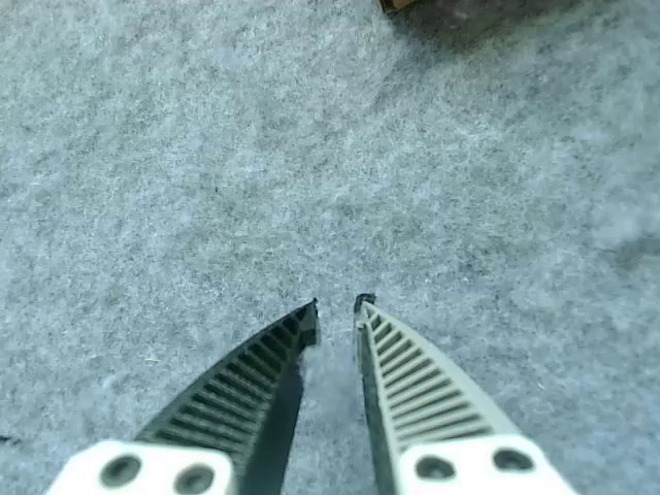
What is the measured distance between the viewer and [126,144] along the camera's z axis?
0.181m

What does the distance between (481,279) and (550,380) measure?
0.104ft

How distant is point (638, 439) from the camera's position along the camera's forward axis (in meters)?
0.118

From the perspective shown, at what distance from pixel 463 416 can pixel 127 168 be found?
151 millimetres

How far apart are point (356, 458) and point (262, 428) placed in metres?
0.061

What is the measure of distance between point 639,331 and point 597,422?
0.026 metres

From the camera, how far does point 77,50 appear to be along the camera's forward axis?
19.6 centimetres

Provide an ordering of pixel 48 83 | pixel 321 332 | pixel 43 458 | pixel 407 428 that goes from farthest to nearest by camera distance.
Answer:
pixel 48 83 > pixel 43 458 > pixel 321 332 > pixel 407 428

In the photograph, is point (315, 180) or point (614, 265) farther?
point (315, 180)

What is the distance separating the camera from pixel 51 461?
171mm

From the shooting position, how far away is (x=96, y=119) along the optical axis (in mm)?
187

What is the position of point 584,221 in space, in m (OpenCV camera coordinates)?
(0.070, -0.007, 0.129)

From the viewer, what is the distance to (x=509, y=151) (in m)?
0.137

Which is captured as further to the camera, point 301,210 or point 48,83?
point 48,83

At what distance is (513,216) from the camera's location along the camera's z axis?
13.5 centimetres

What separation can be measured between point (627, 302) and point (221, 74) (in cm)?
15.0

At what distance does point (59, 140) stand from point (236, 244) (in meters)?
0.095

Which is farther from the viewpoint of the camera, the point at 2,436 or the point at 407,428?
the point at 2,436

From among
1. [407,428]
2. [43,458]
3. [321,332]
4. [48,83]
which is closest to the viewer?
[407,428]

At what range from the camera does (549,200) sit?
132mm

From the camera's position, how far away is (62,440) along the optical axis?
170 millimetres

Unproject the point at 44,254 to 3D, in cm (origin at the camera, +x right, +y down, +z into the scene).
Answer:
(-11.3, 0.3, 18.6)

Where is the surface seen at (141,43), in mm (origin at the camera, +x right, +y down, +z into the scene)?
(-74, -80, 186)
